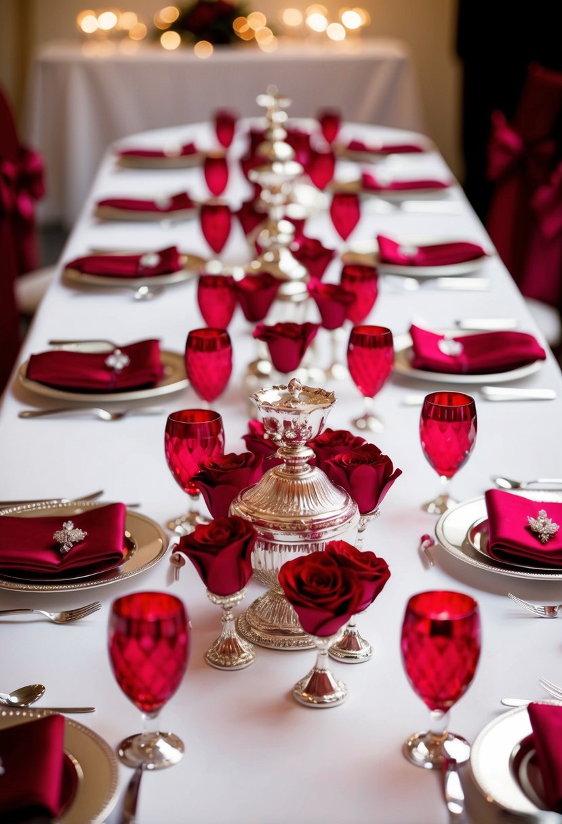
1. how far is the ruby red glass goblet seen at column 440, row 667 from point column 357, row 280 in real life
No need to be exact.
4 ft
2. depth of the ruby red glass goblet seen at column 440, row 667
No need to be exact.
5 ft
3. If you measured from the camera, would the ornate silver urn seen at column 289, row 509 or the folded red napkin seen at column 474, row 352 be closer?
The ornate silver urn
